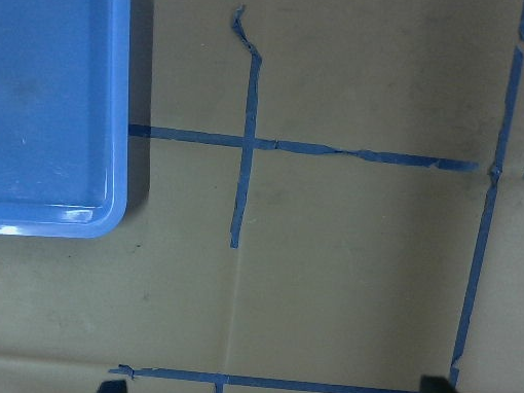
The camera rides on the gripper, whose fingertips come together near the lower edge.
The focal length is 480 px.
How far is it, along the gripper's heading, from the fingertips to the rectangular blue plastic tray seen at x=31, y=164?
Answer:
11.6 in
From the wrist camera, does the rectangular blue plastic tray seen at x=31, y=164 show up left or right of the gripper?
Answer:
Left
